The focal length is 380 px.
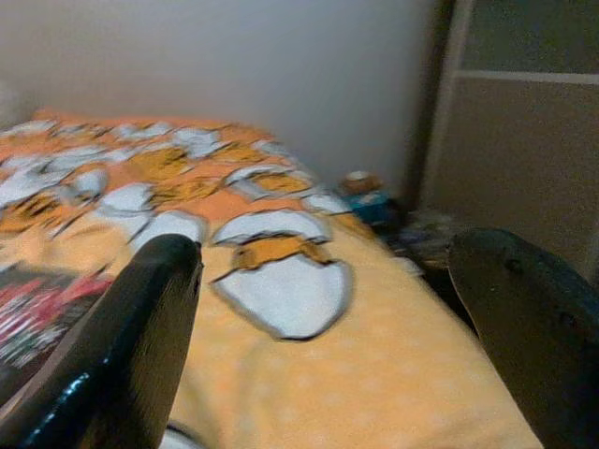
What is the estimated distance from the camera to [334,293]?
1.177 ft

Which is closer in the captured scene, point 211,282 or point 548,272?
point 548,272

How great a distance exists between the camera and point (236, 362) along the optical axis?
0.277 meters

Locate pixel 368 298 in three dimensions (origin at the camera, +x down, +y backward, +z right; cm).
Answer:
(7.3, -35.4, 6.4)

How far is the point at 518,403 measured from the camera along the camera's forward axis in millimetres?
78

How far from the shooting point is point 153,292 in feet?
0.225

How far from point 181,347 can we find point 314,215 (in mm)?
444

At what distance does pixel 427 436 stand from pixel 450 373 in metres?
0.058

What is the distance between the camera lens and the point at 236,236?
1.509 ft

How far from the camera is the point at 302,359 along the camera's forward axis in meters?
0.286

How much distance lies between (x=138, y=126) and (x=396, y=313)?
975mm

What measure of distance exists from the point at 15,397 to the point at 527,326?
0.274 m

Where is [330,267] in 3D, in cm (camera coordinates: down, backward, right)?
(4.9, -40.0, 3.3)

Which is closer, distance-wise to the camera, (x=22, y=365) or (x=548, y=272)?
(x=548, y=272)

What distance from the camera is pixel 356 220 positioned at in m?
0.548

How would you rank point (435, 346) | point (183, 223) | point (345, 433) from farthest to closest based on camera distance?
point (183, 223), point (435, 346), point (345, 433)

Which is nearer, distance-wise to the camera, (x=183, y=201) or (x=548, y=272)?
(x=548, y=272)

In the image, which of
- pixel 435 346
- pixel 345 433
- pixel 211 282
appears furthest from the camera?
pixel 211 282

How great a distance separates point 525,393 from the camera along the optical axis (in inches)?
2.98

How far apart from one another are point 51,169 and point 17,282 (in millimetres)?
459

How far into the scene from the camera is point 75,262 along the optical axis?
0.372 meters

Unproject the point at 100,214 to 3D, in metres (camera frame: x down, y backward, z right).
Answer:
(-0.007, -0.502, -0.264)

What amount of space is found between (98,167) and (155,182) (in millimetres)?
139
